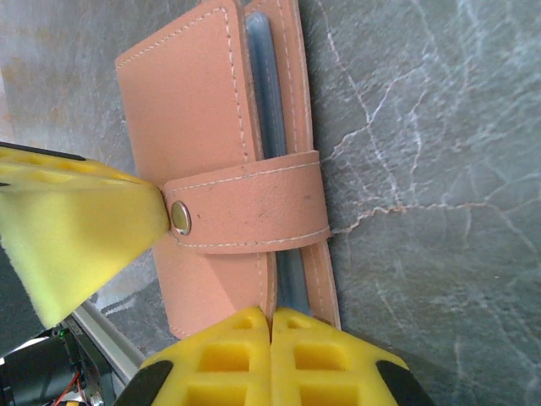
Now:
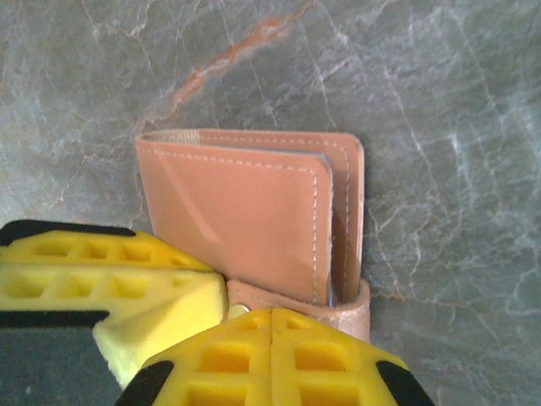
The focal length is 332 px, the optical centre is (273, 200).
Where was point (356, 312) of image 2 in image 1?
moved
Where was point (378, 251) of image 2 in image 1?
[371, 150]
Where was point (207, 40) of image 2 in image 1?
out of view
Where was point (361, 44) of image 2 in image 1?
out of view
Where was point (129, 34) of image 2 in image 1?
out of view
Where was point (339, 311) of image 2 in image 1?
moved
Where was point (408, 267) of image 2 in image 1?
[407, 163]
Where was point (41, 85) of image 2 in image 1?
[97, 62]
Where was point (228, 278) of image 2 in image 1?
moved
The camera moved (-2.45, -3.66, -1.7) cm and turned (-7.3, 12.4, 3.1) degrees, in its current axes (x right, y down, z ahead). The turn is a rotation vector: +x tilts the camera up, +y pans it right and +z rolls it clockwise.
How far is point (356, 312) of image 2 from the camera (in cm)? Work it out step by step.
Same point in image 1: it moved, so can't triangulate
Depth: about 8.7 cm
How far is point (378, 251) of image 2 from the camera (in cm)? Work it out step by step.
Same point in image 1: (371, 150)
Lens distortion: small
With the camera's turn undone = (371, 150) rotated by (7.3, -12.4, -3.1) degrees = (294, 105)
Parallax in y = 105 - 251 = -146 px
Pixels from centre = 105 - 200 = -95 px
Depth = (focal length * move down - pixels from centre * move ahead) / parallax = (332 * (-3.66) - (-95) * (-1.7)) / (-146) = (-1215.12 - 161.5) / (-146) = -1376.62 / (-146) = 9.4 cm
